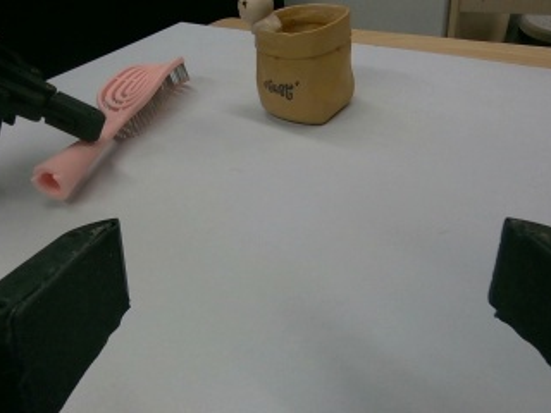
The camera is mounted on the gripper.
<question>Which of the spot at pixel column 377, row 110 and the spot at pixel column 16, row 291 is at the greater distance from the camera?
Options: the spot at pixel column 16, row 291 | the spot at pixel column 377, row 110</question>
<answer>the spot at pixel column 377, row 110</answer>
<question>I need the actual distance from the spot at pixel column 54, row 83 to the spot at pixel column 405, row 324, not the on-screen one.
Options: 24.6 cm | 37.6 cm | 57.4 cm</question>
<answer>57.4 cm</answer>
<question>Find the real distance, not the image one, between the spot at pixel column 252, row 238 and the spot at pixel column 16, row 291.
Options: 17.2 cm | 10.1 cm</question>
<answer>17.2 cm</answer>
<question>What's the range from the camera to the spot at pixel column 286, row 76?
Options: 58.6 cm | 29.3 cm</question>
<answer>29.3 cm</answer>
<question>What depth does the camera see the spot at pixel column 111, row 181 at?
Options: 14.9 cm | 30.8 cm</question>
<answer>30.8 cm</answer>
<question>is the spot at pixel column 252, row 238 nearer to camera compared to the spot at pixel column 54, row 83
Options: No | Yes</question>
<answer>Yes</answer>
